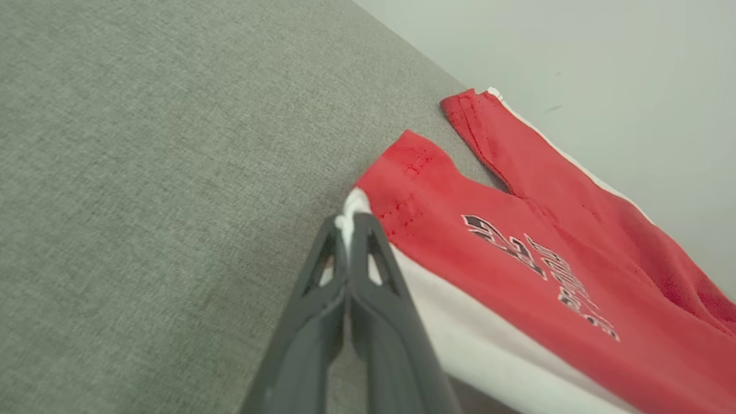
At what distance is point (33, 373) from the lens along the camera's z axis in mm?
113

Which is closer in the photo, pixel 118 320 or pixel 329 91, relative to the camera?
pixel 118 320

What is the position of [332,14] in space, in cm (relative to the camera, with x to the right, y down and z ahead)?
(-2.6, -14.4, 33.4)

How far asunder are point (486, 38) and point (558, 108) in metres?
0.140

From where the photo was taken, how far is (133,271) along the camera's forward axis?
140mm

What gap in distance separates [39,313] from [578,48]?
2.024 ft

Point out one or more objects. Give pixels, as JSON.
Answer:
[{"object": "garment", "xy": [580, 308]}]

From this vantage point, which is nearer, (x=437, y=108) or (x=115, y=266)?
(x=115, y=266)

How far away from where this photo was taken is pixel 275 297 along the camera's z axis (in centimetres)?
16.3

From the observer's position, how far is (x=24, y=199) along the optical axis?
0.132m

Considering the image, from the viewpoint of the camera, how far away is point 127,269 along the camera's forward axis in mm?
140

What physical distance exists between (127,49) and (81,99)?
1.53 inches

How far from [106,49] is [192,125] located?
0.049 m

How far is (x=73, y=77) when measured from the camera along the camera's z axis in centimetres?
16.5

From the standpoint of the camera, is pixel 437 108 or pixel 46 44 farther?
pixel 437 108

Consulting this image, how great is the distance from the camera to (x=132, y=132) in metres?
0.166

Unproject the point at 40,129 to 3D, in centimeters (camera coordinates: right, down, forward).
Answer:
(-11.3, -2.7, 14.6)

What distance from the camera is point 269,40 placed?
0.832ft
